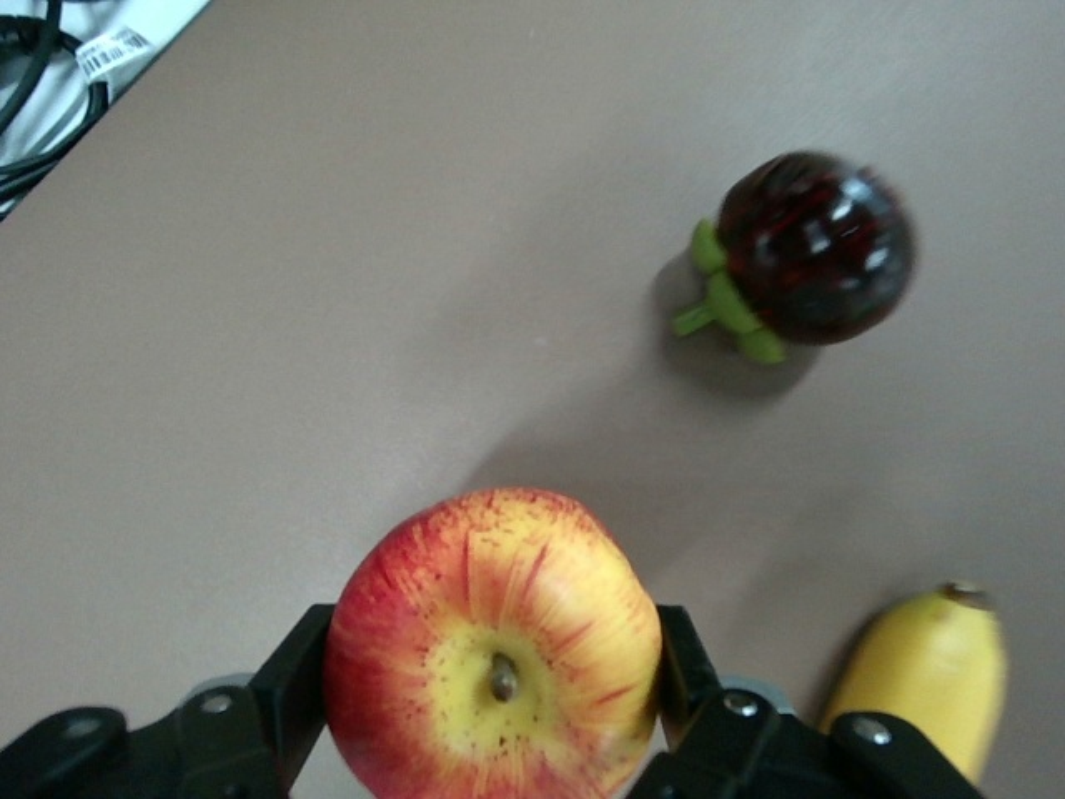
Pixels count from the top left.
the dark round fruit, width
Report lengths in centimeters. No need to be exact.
5 centimeters

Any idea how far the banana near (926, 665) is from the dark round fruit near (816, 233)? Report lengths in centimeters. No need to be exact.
14 centimeters

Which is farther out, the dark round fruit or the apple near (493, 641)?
the dark round fruit

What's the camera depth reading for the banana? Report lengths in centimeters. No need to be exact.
20 centimeters

